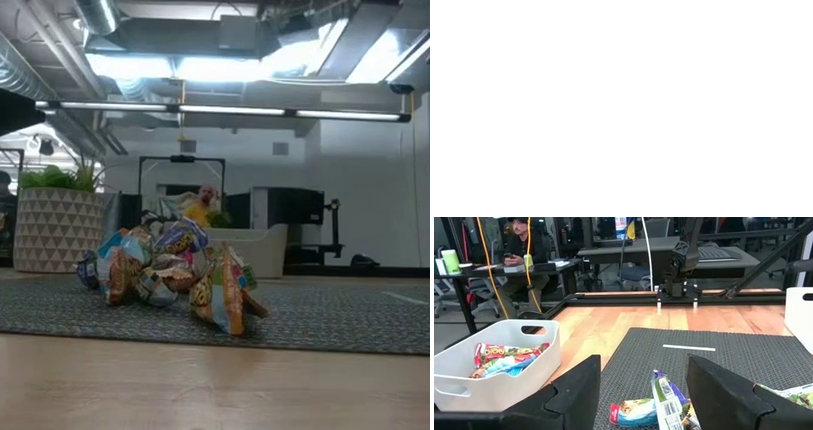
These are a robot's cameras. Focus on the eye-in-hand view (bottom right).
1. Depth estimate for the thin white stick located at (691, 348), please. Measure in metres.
0.497 m from the camera.
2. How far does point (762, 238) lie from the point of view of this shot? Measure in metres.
Approximately 3.025 m.
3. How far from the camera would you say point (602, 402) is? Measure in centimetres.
35.8 cm or so.
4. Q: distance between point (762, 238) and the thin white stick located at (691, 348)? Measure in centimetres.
Around 320.0 cm.
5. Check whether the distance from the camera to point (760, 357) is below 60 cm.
Yes
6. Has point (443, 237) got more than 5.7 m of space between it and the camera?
No
